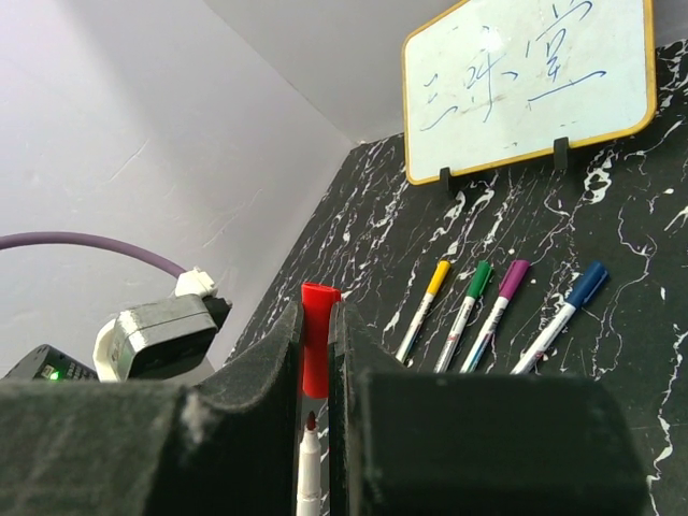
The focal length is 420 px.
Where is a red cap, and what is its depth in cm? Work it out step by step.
Location: (318, 339)
Opposite edges: (320, 285), (320, 398)
Span in pixels = 398 - 285 = 113 px
Actual span ≈ 3.9 cm
Depth = focal length · actual span / span in pixels = 420 · 3.9 / 113 = 14.5 cm
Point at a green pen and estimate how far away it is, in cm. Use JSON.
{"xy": [464, 310], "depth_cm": 41.3}
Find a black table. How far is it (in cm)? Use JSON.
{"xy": [613, 215], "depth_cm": 36.2}
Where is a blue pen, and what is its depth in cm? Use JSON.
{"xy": [561, 317], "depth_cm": 33.4}
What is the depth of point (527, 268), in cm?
39.4
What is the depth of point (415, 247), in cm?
54.6
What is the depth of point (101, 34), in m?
0.682
